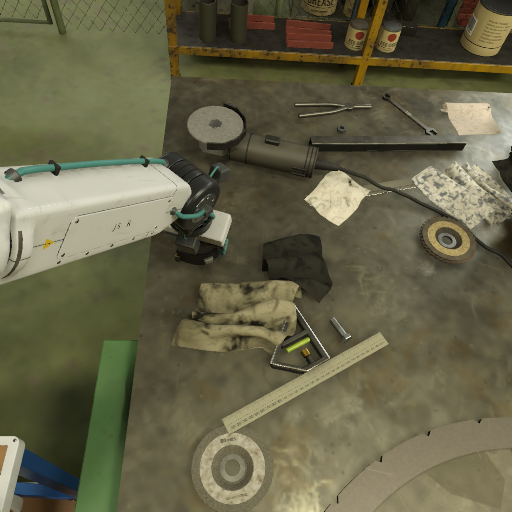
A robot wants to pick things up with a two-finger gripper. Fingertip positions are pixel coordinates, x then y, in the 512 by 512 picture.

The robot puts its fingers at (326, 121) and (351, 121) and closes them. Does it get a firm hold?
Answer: No

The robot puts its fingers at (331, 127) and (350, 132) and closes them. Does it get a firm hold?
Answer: Yes

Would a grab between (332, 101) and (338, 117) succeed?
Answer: Yes

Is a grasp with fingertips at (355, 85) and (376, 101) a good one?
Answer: No

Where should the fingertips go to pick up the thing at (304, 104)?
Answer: [[324, 99], [337, 120]]

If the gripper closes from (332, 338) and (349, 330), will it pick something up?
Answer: Yes

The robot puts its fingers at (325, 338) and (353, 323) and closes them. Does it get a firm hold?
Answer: Yes

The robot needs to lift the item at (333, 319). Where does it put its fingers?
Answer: [[330, 334], [347, 325]]

